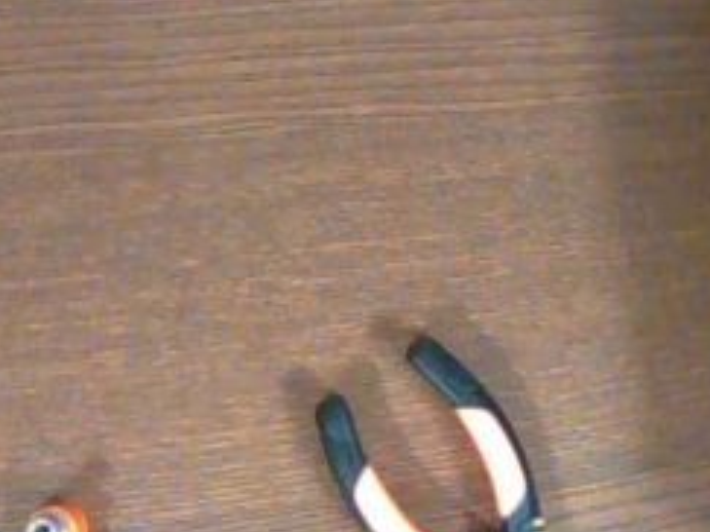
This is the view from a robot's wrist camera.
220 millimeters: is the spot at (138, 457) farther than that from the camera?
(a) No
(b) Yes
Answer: (b) Yes
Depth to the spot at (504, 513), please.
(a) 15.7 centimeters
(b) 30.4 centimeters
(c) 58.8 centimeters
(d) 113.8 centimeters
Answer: (b) 30.4 centimeters
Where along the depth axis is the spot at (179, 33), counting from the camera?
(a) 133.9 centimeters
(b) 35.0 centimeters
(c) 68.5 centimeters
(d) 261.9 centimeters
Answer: (b) 35.0 centimeters
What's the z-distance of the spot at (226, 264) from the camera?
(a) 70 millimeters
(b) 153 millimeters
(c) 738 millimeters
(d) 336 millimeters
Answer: (d) 336 millimeters
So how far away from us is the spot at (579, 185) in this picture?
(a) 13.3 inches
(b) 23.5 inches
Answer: (a) 13.3 inches
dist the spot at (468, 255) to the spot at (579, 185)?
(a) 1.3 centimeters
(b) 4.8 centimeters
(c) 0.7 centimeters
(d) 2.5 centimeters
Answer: (b) 4.8 centimeters
